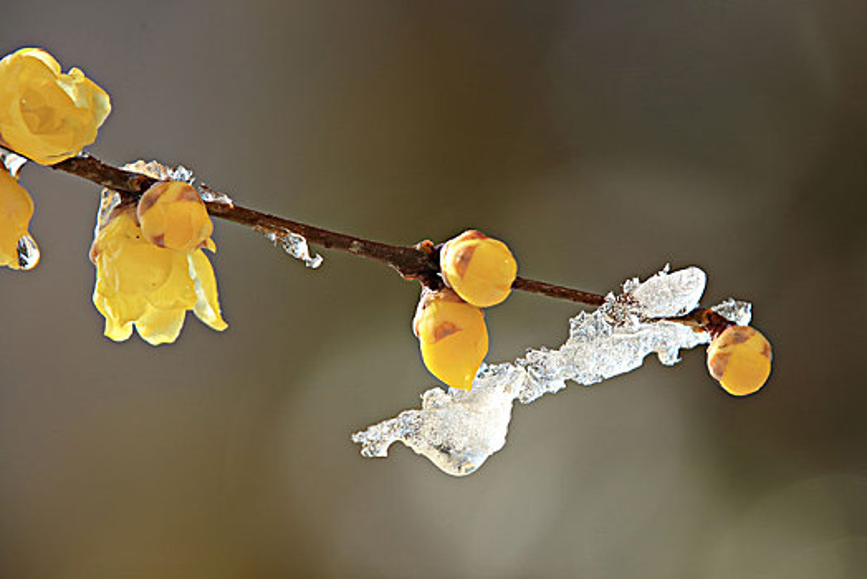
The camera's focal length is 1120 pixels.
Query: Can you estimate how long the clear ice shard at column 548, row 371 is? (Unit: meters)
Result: I'd put the clear ice shard at column 548, row 371 at 0.045 m.
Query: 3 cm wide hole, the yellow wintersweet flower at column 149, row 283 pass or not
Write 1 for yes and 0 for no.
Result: 1
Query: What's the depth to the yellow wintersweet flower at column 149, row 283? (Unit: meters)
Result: I'd estimate 0.111 m.
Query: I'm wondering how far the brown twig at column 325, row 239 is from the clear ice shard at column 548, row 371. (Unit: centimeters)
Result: That's roughly 3.2 cm.
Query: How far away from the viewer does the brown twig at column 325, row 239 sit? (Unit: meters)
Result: That's 0.109 m.
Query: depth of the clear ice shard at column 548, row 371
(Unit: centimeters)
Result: The clear ice shard at column 548, row 371 sits about 12.6 cm away.
